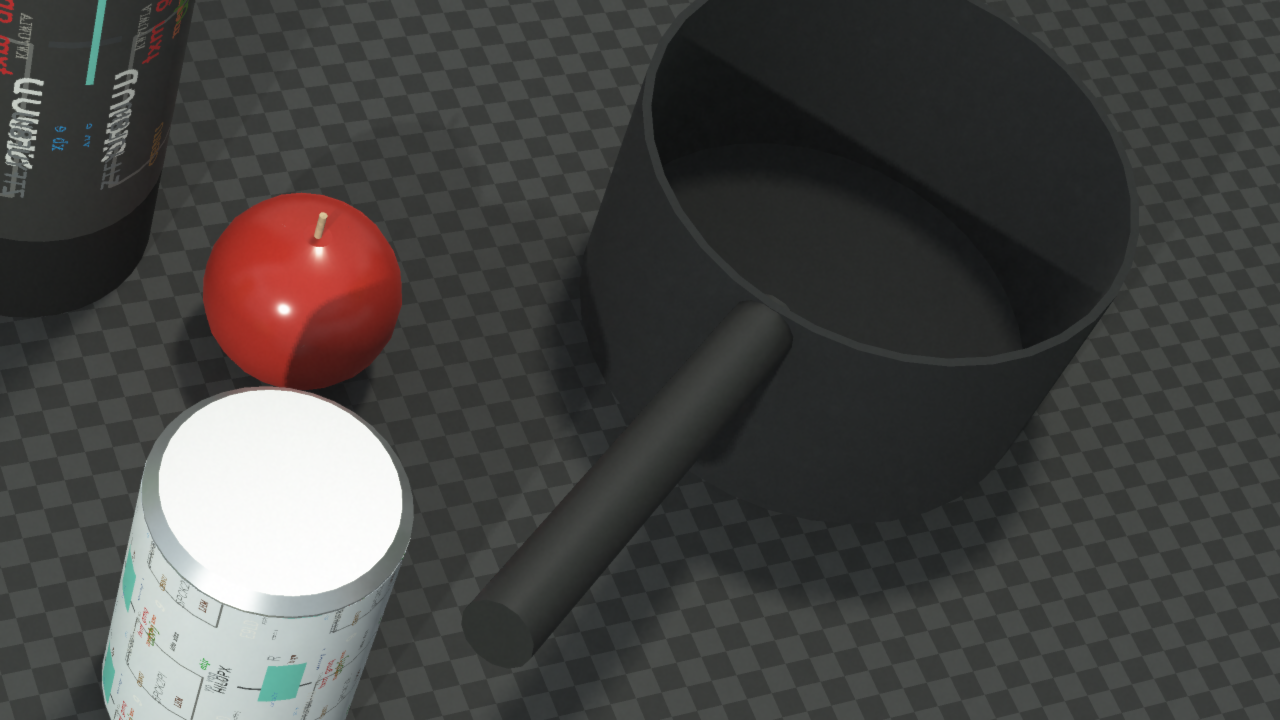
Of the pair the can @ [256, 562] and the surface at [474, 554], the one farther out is the surface at [474, 554].
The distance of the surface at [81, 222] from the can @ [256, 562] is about 7.0 inches.
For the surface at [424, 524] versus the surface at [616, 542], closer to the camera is the surface at [616, 542].
